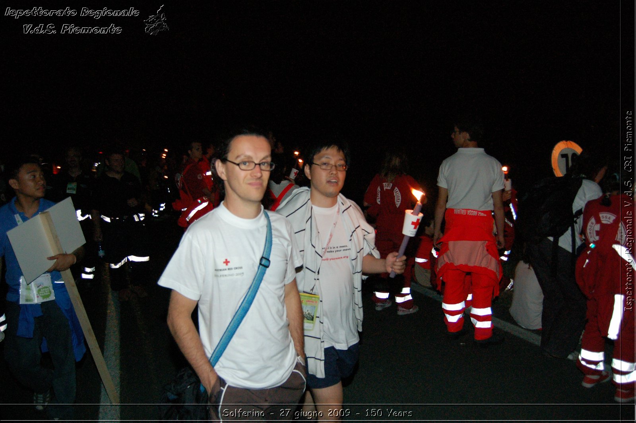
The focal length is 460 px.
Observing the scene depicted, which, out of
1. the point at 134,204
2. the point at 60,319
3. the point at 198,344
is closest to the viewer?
the point at 198,344

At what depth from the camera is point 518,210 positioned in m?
5.01

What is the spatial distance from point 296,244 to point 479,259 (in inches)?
129

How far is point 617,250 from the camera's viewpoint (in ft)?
13.0

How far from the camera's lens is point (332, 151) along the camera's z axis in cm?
333

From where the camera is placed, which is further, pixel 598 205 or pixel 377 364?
pixel 377 364

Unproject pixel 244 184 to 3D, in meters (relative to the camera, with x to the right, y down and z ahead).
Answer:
(-0.38, -0.14, 2.36)

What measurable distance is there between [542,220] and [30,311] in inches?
191

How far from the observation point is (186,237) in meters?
2.26

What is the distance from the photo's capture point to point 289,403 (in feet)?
8.13

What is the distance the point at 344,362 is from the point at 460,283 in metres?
2.68

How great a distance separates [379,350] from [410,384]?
0.87m

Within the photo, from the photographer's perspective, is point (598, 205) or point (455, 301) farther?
point (455, 301)

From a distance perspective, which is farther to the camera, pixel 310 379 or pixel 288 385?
pixel 310 379

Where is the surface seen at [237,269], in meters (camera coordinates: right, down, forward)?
(-0.41, 0.29, 2.30)

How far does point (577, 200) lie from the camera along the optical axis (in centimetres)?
468

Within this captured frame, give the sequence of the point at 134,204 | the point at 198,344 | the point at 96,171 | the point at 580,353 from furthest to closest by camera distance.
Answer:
the point at 96,171 > the point at 134,204 > the point at 580,353 > the point at 198,344

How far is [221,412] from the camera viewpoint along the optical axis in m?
2.22

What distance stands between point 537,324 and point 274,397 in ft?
14.6

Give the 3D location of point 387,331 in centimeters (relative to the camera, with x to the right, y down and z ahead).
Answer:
(92, 159, 604)

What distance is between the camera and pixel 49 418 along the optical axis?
13.0ft

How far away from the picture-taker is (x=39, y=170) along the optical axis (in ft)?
13.1

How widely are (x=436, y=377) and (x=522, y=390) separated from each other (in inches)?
32.2
